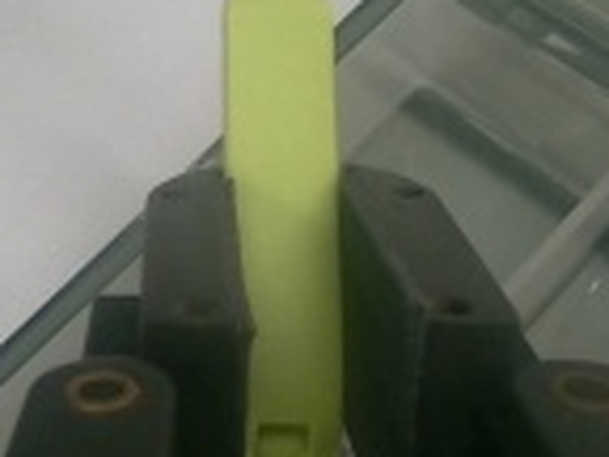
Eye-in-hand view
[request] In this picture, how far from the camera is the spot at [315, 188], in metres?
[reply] approx. 0.092 m
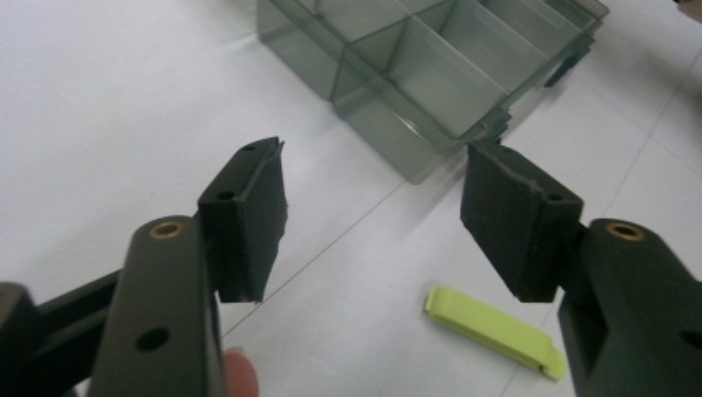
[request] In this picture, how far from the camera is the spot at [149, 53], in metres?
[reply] approx. 0.178 m
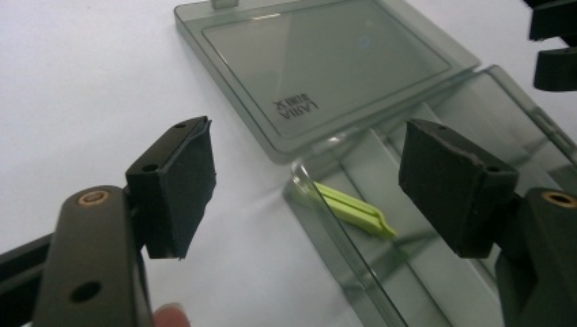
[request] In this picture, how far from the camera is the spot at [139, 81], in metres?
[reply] approx. 0.179 m
